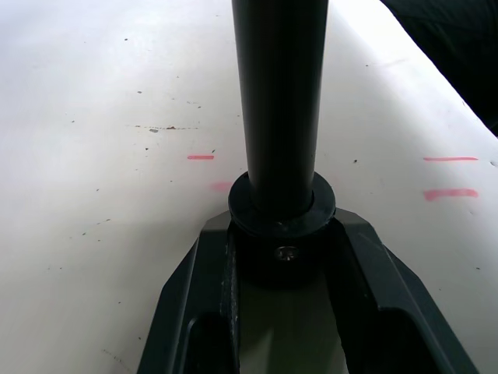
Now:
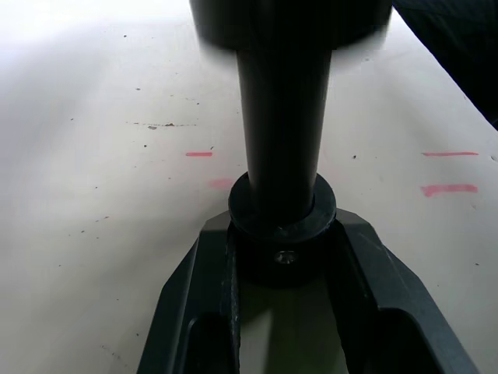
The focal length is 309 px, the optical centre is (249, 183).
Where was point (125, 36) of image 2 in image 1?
[126, 39]
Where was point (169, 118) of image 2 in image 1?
[170, 121]
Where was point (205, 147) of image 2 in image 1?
[206, 150]
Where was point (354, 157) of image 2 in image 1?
[355, 161]
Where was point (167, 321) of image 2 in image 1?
on the gripper
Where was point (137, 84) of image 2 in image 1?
[137, 87]
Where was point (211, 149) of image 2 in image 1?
[212, 153]
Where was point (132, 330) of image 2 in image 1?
[133, 333]
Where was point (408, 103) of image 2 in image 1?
[408, 108]
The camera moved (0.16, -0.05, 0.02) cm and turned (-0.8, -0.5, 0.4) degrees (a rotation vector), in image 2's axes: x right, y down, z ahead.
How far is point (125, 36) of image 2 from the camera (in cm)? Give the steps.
In image 1: (126, 39)
Lens distortion: small
Corrected for the turn = (126, 39) rotated by (0.8, 0.5, -0.4) degrees = (127, 35)
Shift in x = 127 - 125 = 2 px, too small to triangulate
Depth ≈ 21.0 cm
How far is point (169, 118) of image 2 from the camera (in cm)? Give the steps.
In image 1: (170, 121)
Lens distortion: small
Corrected for the turn = (170, 121) rotated by (0.8, 0.5, -0.4) degrees = (172, 117)
Shift in x = 172 - 169 = 3 px, too small to triangulate
Depth ≈ 15.0 cm
